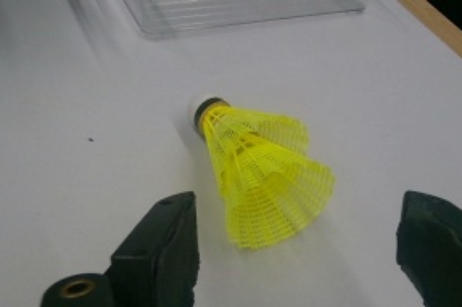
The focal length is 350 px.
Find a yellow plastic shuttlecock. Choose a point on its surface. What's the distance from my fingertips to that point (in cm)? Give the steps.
Where the fingertips would meet: pixel (295, 219), depth ≈ 11.2 cm
Yellow plastic shuttlecock: pixel (287, 196), depth ≈ 22.2 cm
Forward = object depth - fingertip depth = 22.2 - 11.2 = 11.0 cm
Right of the fingertips ≈ 0.4 cm
Down from the fingertips ≈ -0.6 cm
Straight-line distance = sqrt(forward^2 + right^2 + down^2) = sqrt(11.0^2 + 0.4^2 + (-0.6)^2) = 11.0 cm
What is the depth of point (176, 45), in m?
0.285
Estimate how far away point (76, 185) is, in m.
0.199
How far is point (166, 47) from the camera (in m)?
0.281
